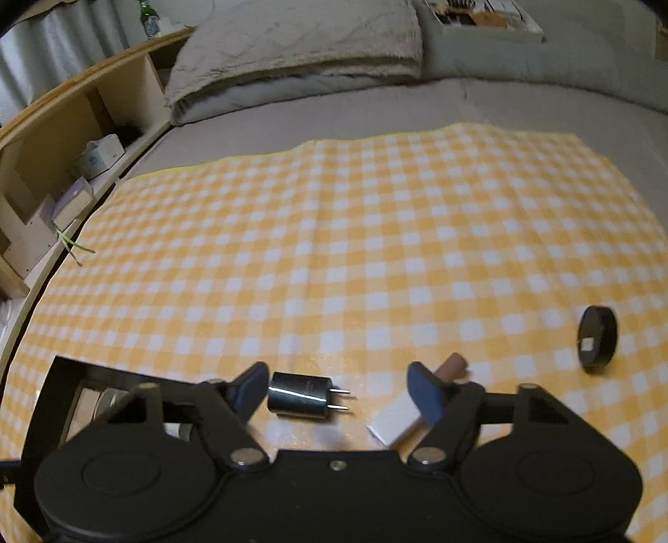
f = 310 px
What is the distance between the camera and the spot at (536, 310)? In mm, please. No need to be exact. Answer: 236 millimetres
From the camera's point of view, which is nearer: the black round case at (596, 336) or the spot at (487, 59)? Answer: the black round case at (596, 336)
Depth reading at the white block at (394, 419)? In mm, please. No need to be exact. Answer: 186 millimetres
